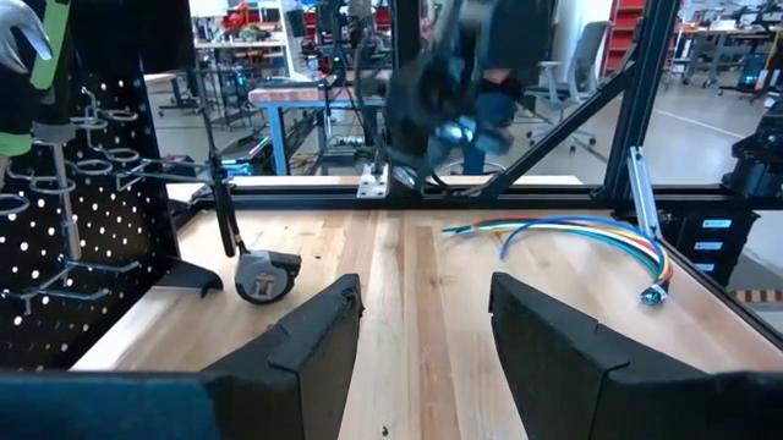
[request] Lateral shift needed to align the end effector with the small tape measure near [266, 280]?
[reply] left by 0.150 meters
[request] What is the remaining forward travel for the fingers to reach the small tape measure near [266, 280]?
[reply] 0.287 meters
